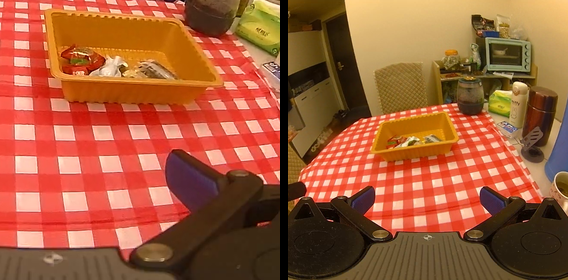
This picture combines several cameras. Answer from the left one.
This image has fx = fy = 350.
Of the spot at [23, 31] and the spot at [84, 115], the more remote from the camera is the spot at [23, 31].
The camera depth at the spot at [128, 60] is 64.8cm.
The image puts the orange plastic tray seen at [197, 57] at a depth of 60.8cm.
The z-distance from the camera to the spot at [113, 209] is 42.3cm.
The z-distance from the camera to the spot at [170, 93] is 55.3cm.
Measured from the camera, the spot at [75, 24] is 61.2cm away.
From where the picture was taken, the spot at [158, 135] is about 53.2cm away.
